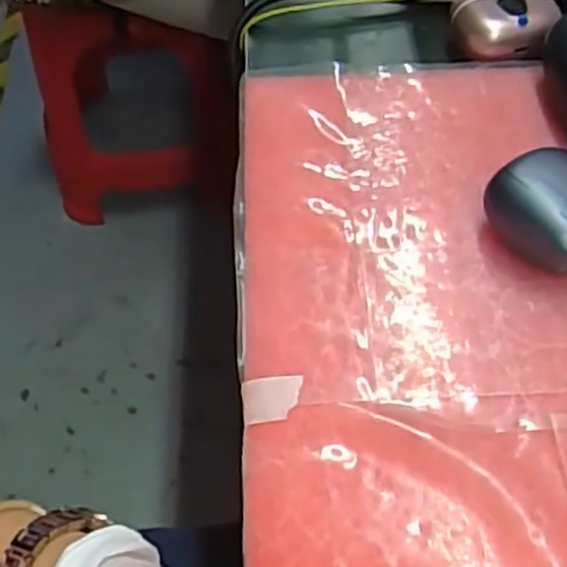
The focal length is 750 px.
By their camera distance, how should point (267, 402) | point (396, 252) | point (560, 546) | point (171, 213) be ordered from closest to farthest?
point (560, 546) → point (267, 402) → point (396, 252) → point (171, 213)

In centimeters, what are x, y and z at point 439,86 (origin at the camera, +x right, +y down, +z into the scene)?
(8.2, -10.4, 39.7)

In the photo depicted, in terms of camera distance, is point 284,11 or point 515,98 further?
point 284,11

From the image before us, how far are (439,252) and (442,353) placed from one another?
0.05m

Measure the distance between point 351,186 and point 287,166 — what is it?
0.03m

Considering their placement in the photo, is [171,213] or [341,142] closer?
[341,142]

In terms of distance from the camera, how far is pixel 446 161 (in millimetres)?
364

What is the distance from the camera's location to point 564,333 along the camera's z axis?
0.30m

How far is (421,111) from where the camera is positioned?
1.255 feet

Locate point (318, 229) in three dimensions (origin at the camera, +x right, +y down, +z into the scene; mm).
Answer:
(16, -24, 342)

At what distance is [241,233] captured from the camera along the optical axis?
1.146ft

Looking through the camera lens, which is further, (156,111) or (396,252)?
(156,111)

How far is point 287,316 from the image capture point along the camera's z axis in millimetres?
317

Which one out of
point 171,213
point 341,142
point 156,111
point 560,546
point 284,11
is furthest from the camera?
point 156,111

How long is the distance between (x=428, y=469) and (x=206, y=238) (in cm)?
97.6

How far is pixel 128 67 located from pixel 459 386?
126.6 centimetres

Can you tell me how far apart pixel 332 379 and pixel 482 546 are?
85 mm

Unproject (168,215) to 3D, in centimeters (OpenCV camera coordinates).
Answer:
(-18.7, -11.1, 126.3)

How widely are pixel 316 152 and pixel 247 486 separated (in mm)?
173

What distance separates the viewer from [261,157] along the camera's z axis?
37.0 cm

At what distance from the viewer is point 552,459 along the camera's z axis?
0.883 feet

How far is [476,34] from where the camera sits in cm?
40.7

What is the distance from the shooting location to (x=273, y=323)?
316 mm
